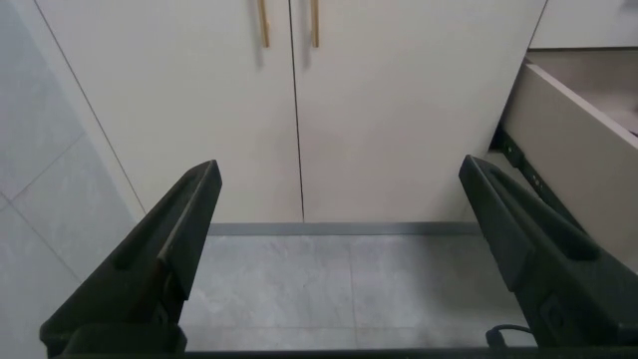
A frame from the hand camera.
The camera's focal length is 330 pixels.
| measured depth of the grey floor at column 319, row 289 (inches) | 33 |
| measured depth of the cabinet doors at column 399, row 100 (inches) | 25 |
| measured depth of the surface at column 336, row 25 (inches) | 21 |
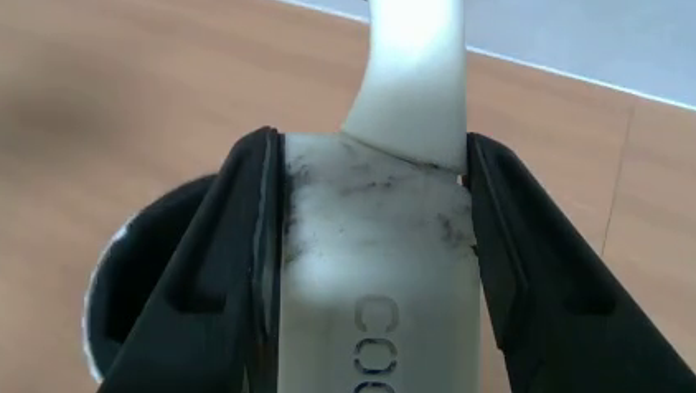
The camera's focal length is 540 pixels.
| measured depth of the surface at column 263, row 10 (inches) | 31 |
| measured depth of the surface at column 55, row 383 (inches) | 17 |
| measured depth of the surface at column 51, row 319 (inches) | 19 |
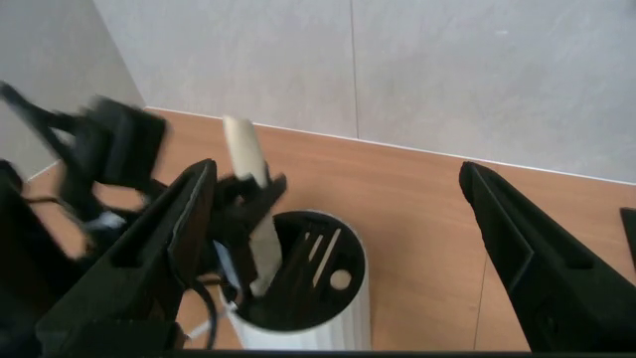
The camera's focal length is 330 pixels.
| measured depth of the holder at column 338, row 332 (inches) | 11 |
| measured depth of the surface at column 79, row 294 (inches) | 3 |
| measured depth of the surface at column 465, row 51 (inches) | 23 |
